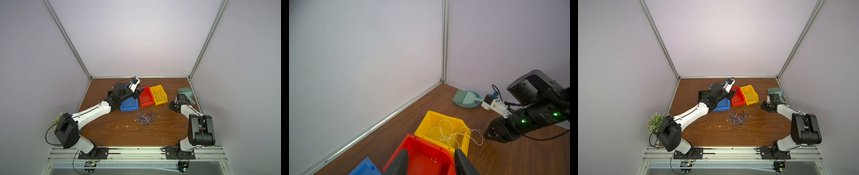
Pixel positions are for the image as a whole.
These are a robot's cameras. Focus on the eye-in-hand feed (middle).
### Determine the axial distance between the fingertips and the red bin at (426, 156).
158 mm

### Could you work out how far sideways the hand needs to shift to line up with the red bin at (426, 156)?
10 mm to the left

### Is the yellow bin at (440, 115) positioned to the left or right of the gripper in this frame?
right

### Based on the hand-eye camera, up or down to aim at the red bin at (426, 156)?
down

